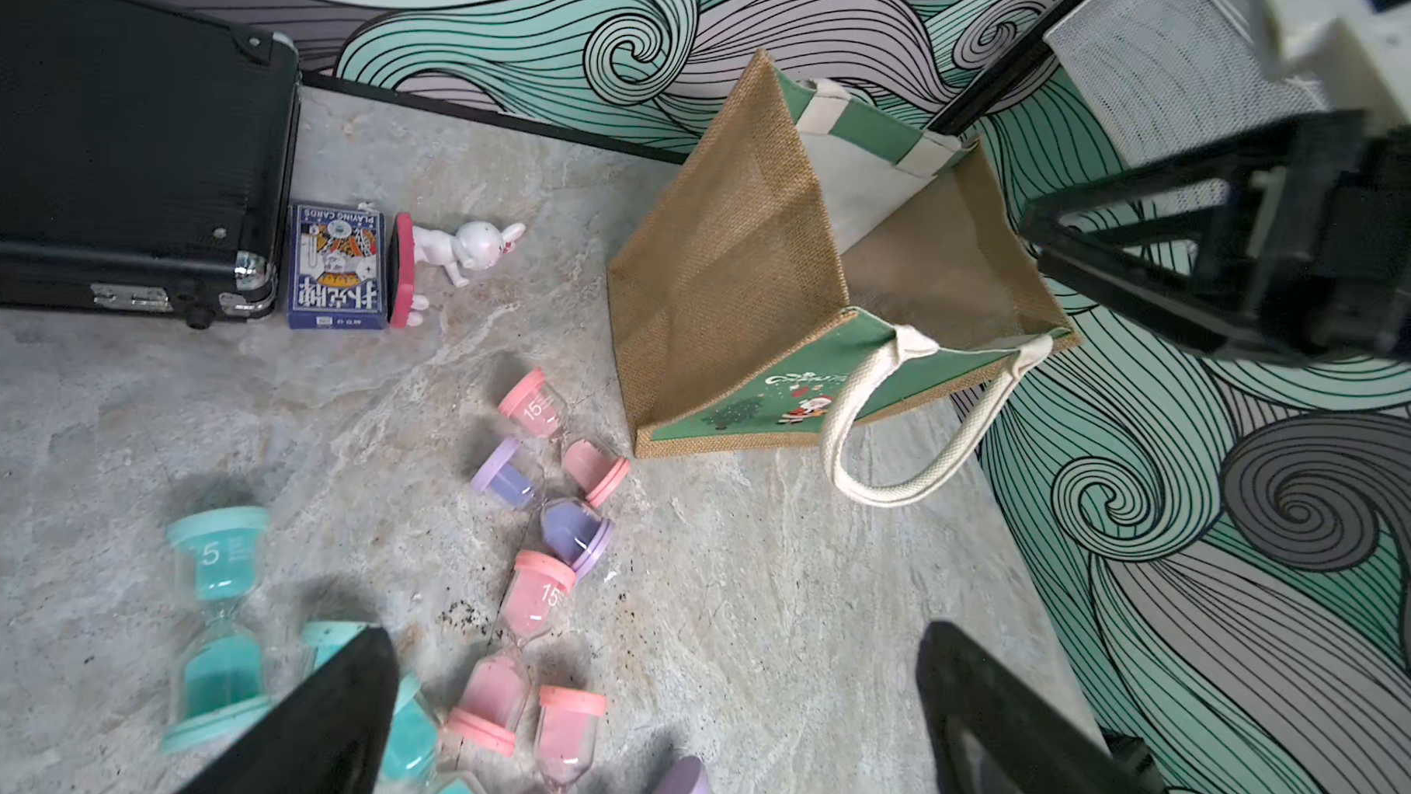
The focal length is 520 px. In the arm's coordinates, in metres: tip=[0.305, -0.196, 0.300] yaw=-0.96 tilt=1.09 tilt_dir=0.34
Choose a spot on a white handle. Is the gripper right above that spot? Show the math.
White handle: pixel (911, 346)
Going straight down, the gripper lands at: (434, 674)
Error right in the picture ≈ 0.187 m
Error up in the picture ≈ 0.142 m
Picture right, in the arm's axes = (cos(yaw), sin(yaw)) = (cos(-0.96), sin(-0.96)) = (0.574, -0.819)
Picture up, in the arm's axes = (-sin(yaw), cos(yaw)) = (0.819, 0.574)
Move = error right * picture right + error up * picture up = 0.187 * (0.574, -0.819) + 0.142 * (0.819, 0.574) = (0.224, -0.072) m
Goal = tip + move = (0.305, -0.196) + (0.224, -0.072) = (0.529, -0.268) m
Distance to move = sqrt(0.224^2 + (-0.072)^2) = 0.235 m
Lined up (within 0.02 m)? 0.235 >= 0.02, so no
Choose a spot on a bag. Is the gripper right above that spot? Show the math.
Bag: pixel (813, 304)
Going straight down, the gripper lands at: (434, 674)
Error right in the picture ≈ 0.137 m
Error up in the picture ≈ 0.163 m
Picture right, in the arm's axes = (cos(yaw), sin(yaw)) = (cos(-0.96), sin(-0.96)) = (0.574, -0.819)
Picture up, in the arm's axes = (-sin(yaw), cos(yaw)) = (0.819, 0.574)
Move = error right * picture right + error up * picture up = 0.137 * (0.574, -0.819) + 0.163 * (0.819, 0.574) = (0.212, -0.019) m
Goal = tip + move = (0.305, -0.196) + (0.212, -0.019) = (0.517, -0.215) m
Distance to move = sqrt(0.212^2 + (-0.019)^2) = 0.213 m
Lined up (within 0.02 m)? 0.213 >= 0.02, so no
